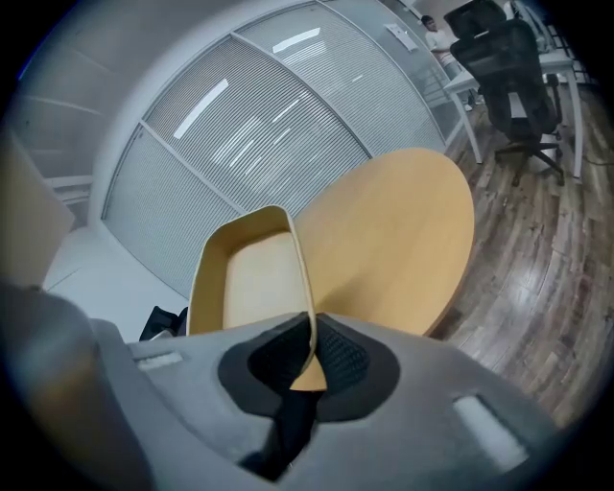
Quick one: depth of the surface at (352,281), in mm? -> 288
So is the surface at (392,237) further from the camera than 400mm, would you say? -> No
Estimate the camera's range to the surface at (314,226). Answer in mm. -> 681
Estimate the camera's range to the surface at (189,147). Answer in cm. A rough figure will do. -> 87
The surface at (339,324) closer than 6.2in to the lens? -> Yes
